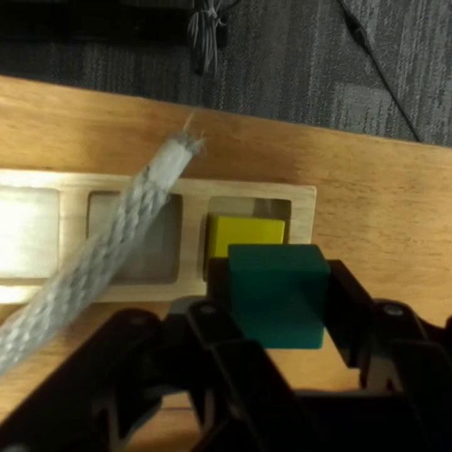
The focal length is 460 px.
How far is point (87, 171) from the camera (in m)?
0.192
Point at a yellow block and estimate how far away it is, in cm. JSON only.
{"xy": [247, 231], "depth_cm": 20.4}
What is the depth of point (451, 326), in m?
0.121
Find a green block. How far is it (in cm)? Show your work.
Pixel: (279, 307)
Opposite edges: (279, 245), (279, 348)
Apparent span = 348 - 245 = 103 px
Physical span: about 3.6 cm
Distance = focal length * physical span / apparent span = 460 * 3.6 / 103 = 16.1 cm
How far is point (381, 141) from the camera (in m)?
0.227
